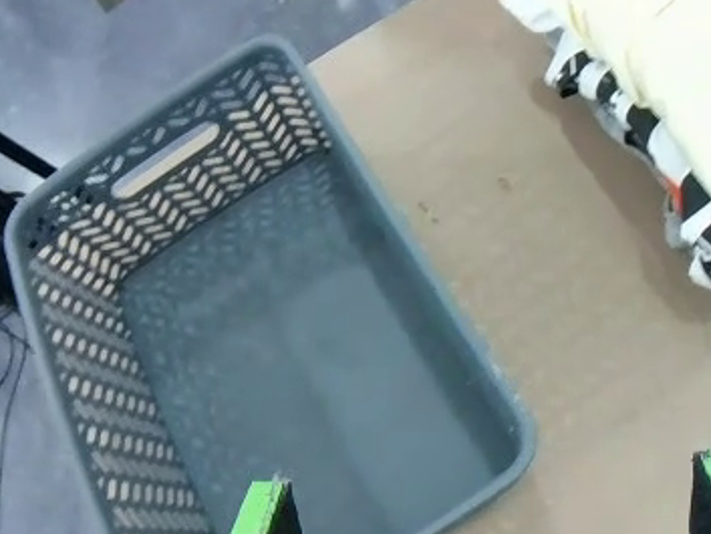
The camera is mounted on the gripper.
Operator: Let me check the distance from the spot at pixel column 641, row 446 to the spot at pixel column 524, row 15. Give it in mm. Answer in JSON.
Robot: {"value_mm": 298}
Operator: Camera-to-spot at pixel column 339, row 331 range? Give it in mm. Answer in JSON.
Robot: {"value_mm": 493}
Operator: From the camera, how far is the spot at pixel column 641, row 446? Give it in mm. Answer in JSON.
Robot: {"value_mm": 413}
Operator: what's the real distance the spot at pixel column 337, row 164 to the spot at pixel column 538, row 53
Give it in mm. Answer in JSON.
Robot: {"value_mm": 176}
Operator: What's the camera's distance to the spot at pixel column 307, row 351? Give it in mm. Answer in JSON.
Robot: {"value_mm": 494}
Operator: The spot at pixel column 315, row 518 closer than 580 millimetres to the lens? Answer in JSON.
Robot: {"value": true}
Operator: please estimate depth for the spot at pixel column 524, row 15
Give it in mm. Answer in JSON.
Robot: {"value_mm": 474}
